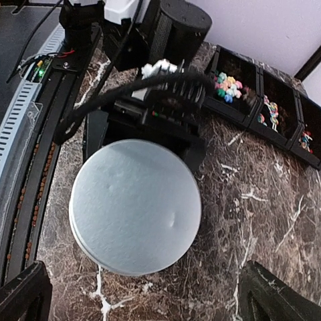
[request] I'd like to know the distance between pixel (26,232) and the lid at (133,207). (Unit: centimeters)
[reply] roughly 25.1 cm
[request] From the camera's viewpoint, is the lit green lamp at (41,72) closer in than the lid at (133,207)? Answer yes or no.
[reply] No
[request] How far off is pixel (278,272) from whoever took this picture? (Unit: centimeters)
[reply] 37.3 cm, roughly.
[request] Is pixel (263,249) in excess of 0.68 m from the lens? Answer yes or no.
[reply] No
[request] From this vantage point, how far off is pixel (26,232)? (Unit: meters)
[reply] The camera is 0.291 m from pixel (26,232).
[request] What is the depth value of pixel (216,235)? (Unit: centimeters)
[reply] Roughly 37.5 cm.
